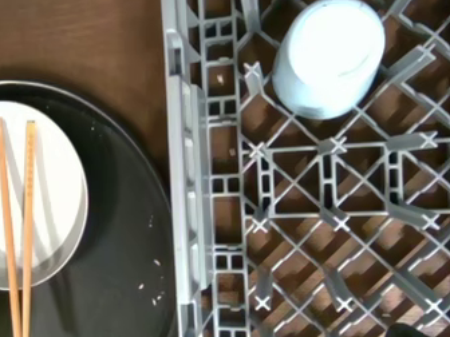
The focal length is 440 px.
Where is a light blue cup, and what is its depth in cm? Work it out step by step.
Location: (331, 50)
Opposite edges: (285, 36), (372, 79)
Size in the image = √((372 - 285)² + (79 - 36)²) = 97 px
Real size ≈ 6.1 cm
Depth = focal length · real size / size in the image = 440 · 6.1 / 97 = 27.7 cm
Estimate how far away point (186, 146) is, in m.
0.310
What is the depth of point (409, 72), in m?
0.328
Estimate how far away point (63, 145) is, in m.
0.426
